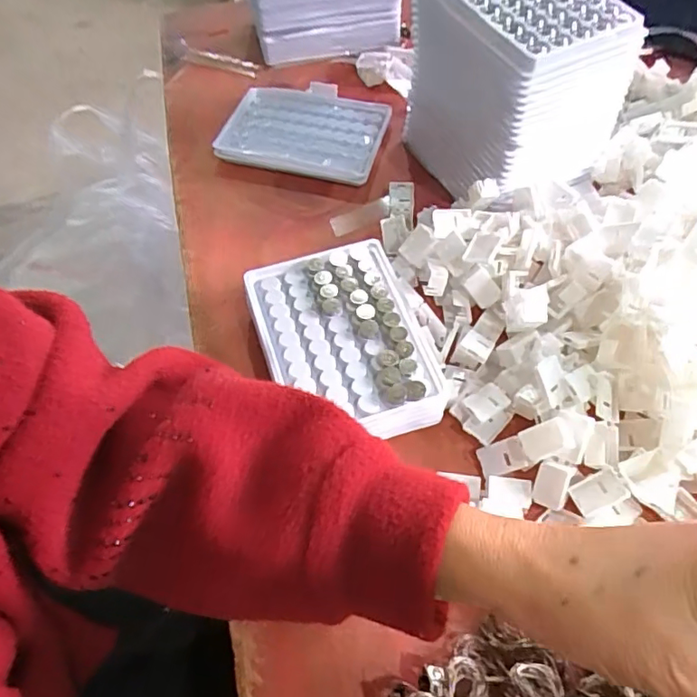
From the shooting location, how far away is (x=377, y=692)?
26.5 cm

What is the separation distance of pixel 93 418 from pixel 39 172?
1.323 m

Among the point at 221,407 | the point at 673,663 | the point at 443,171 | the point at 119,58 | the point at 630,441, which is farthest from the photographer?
the point at 119,58

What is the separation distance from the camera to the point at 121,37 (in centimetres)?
133.0

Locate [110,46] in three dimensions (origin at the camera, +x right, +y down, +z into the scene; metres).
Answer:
(-0.536, -0.677, 1.335)

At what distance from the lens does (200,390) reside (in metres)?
0.263

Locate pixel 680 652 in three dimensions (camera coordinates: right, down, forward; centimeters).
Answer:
(10.4, 9.5, 16.4)

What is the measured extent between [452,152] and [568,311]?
20.6cm

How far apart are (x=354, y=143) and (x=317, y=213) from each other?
0.074 m

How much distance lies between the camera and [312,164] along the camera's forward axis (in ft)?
1.504

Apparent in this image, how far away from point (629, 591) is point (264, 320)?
0.252 metres

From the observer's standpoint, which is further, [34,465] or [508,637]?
[508,637]

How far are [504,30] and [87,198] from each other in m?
0.505

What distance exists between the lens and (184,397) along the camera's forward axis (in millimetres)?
261

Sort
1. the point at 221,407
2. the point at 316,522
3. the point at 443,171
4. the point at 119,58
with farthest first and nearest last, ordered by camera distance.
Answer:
the point at 119,58 > the point at 443,171 > the point at 221,407 > the point at 316,522

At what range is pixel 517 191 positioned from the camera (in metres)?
0.401

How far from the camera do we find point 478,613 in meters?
0.279

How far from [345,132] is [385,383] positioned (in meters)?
0.255

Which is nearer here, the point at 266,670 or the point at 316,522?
the point at 316,522

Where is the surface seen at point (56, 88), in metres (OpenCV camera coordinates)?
(-0.679, -0.602, 1.373)

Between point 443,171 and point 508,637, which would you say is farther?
point 443,171

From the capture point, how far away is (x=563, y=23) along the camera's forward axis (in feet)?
1.159

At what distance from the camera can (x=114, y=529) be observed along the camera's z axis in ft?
0.811
